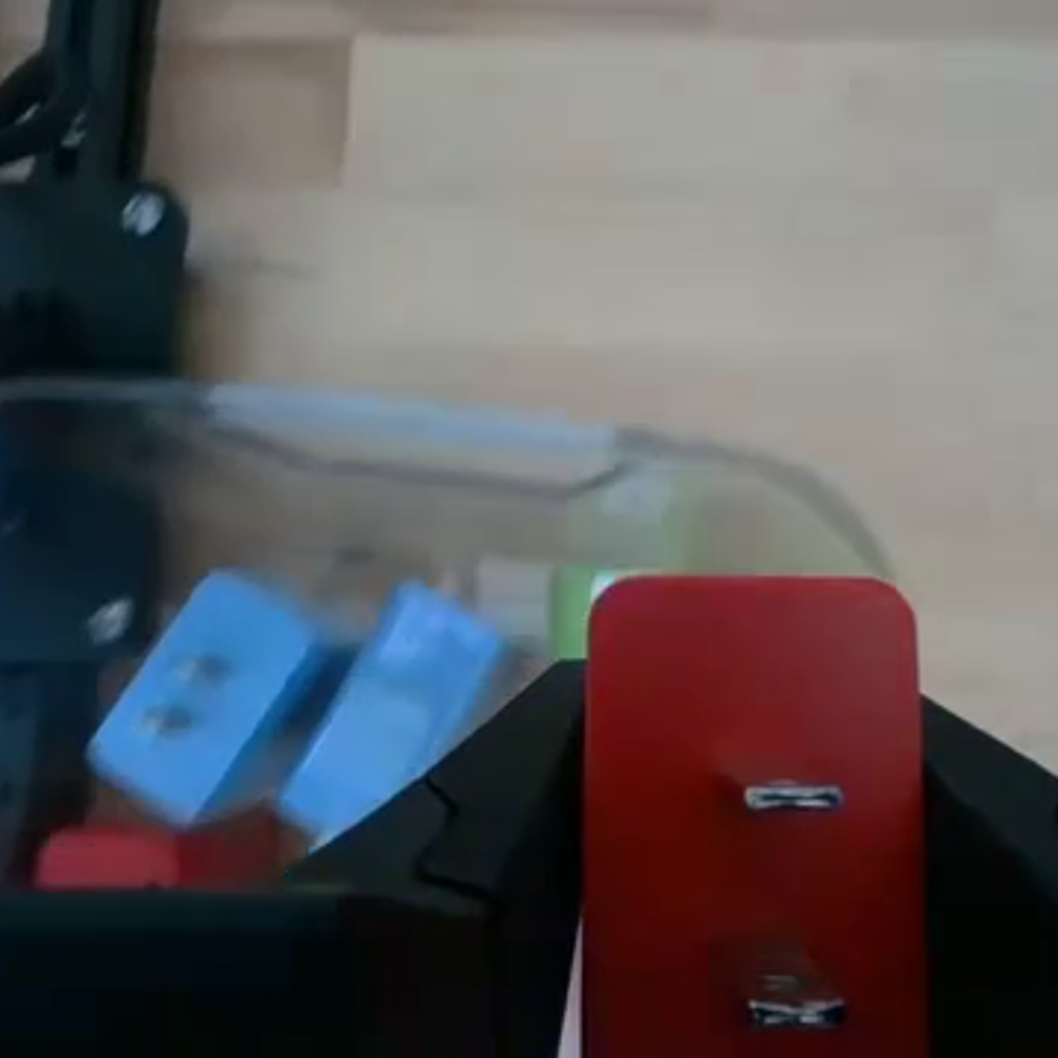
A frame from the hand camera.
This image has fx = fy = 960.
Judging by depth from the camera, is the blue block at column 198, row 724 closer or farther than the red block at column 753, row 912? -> farther
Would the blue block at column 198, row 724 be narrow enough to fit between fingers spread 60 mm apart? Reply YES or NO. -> YES
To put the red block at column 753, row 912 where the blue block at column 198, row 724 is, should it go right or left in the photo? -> left
